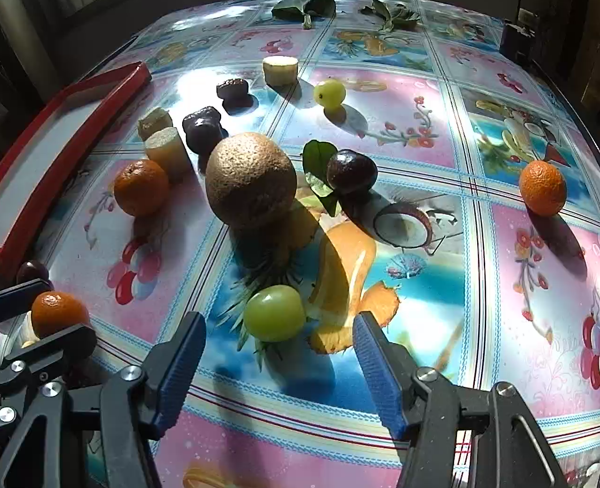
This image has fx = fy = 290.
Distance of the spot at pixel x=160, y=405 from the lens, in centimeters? It's about 6.1 cm away.
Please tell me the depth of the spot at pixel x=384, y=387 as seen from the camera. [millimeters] The spot at pixel x=384, y=387 sits about 78 mm away.
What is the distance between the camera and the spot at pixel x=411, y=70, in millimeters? I'd say 242 mm.
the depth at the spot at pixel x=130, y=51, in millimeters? Depth: 416 mm.
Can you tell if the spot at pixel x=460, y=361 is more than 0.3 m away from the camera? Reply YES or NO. NO
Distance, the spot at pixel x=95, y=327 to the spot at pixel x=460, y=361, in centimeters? Somewhere around 19.3 cm.
